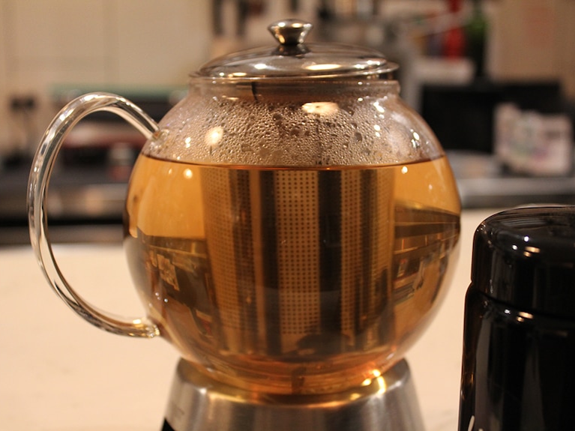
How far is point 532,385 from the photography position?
0.29 meters

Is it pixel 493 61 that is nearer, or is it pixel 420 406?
pixel 420 406

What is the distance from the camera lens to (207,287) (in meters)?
0.39

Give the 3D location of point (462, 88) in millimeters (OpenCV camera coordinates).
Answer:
(645, -469, 2441)

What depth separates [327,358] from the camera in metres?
0.39

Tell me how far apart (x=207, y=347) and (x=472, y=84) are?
2.28 meters

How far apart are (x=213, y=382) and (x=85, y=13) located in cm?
221

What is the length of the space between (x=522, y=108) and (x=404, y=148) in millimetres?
2284

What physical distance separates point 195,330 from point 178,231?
0.06 meters

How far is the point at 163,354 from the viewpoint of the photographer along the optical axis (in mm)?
622

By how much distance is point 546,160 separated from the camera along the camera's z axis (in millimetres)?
1959

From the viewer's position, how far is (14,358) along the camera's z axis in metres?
0.60

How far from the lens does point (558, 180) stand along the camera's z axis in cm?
191

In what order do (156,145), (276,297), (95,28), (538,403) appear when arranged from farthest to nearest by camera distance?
1. (95,28)
2. (156,145)
3. (276,297)
4. (538,403)

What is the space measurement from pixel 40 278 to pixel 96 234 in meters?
0.96

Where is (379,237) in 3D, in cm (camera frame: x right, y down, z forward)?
(5, 1, 38)

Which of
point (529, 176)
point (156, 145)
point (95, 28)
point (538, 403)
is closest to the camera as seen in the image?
point (538, 403)

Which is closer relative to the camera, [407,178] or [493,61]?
[407,178]

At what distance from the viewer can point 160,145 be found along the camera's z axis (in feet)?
1.44

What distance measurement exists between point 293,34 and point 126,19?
2.14 metres

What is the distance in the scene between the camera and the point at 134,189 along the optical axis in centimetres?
45

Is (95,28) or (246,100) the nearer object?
(246,100)

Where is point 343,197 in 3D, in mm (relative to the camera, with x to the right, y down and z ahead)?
(32, -10, 374)
